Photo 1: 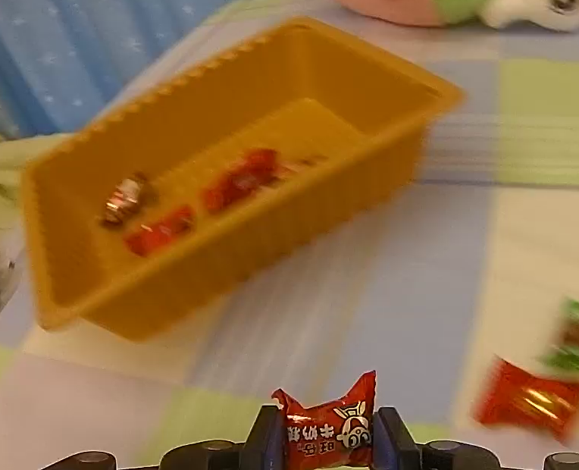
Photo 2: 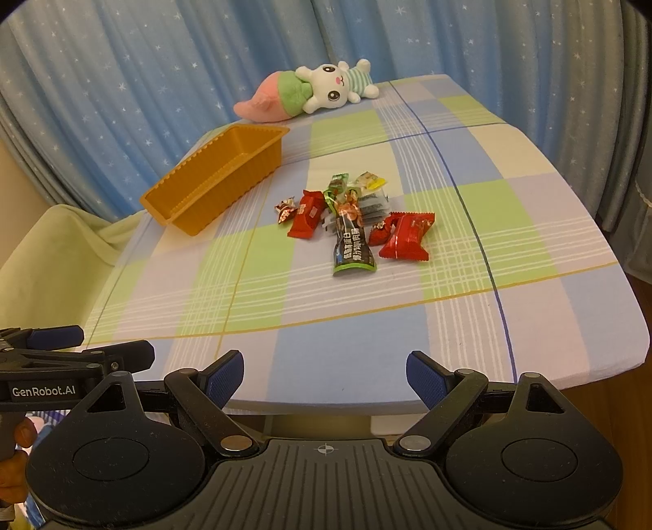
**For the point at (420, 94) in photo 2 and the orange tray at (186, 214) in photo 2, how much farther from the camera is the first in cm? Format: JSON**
{"estimate_cm": 16.9}

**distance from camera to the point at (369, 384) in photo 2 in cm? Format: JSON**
{"estimate_cm": 24.6}

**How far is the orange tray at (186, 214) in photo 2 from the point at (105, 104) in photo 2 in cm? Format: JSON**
{"estimate_cm": 95.2}

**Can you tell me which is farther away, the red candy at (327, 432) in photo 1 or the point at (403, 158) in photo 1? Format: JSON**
{"estimate": "point at (403, 158) in photo 1"}

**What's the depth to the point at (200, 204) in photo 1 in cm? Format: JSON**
{"estimate_cm": 41.4}

